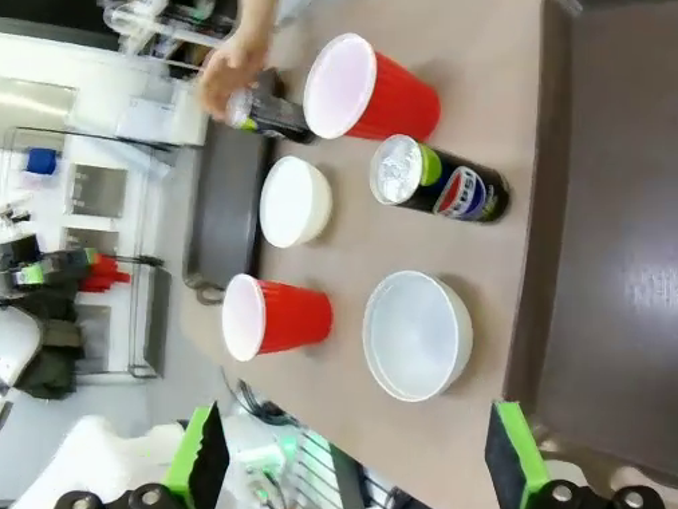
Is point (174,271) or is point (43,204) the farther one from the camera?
The more distant is point (174,271).

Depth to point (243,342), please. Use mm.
Close to 544 millimeters.

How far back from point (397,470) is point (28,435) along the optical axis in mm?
3242 millimeters.

